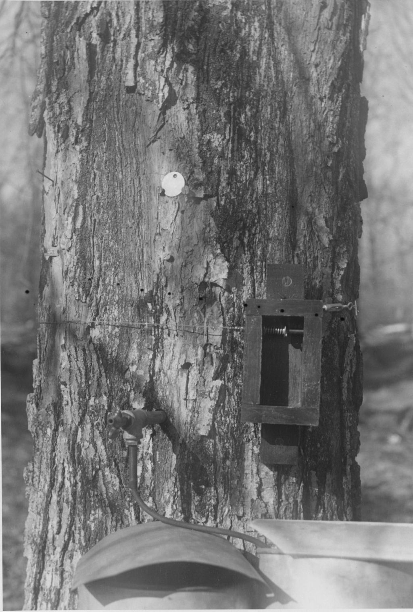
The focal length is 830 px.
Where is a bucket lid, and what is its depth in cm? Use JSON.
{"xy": [158, 552], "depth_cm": 106.0}
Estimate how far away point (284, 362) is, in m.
1.22
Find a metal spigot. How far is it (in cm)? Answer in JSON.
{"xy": [133, 422], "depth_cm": 116.1}
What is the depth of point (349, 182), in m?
1.29
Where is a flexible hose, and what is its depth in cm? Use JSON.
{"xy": [172, 520], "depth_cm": 116.0}
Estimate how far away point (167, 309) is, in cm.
125.0
